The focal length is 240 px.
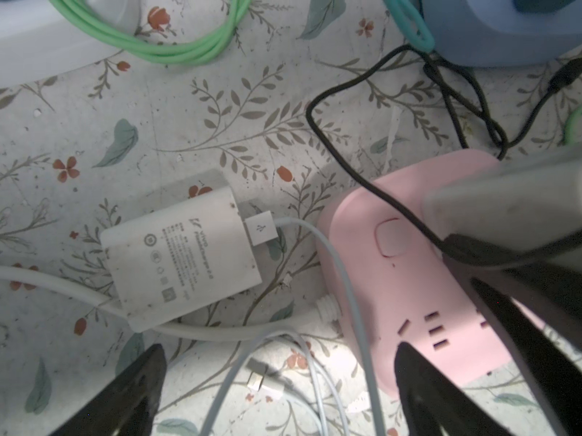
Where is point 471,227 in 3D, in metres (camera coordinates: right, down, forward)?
(0.067, 0.003, 0.095)

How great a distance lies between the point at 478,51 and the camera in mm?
138

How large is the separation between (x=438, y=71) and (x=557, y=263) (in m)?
0.125

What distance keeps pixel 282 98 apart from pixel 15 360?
0.611 feet

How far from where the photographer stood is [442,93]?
0.495ft

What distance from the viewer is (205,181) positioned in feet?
0.427

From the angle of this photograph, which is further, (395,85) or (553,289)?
(395,85)

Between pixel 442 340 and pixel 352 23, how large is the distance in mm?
160

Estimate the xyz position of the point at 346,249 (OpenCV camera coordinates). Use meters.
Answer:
(0.024, 0.013, 0.110)

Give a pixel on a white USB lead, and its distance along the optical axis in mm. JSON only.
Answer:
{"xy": [260, 228], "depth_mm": 119}

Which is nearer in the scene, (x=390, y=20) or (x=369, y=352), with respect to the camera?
(x=369, y=352)

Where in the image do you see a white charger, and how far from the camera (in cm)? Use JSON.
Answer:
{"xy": [179, 256], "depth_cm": 10.4}

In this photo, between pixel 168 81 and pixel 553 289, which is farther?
pixel 168 81

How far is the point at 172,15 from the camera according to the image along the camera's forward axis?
5.06 inches

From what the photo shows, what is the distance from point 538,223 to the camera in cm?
7.3

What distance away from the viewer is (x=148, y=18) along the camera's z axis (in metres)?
0.127

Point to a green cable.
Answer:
(163, 53)

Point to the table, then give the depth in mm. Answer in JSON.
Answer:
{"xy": [24, 151], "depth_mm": 117}

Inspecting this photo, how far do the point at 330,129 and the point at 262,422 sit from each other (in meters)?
0.156

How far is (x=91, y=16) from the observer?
0.095 metres

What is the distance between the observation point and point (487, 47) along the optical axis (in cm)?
13.4
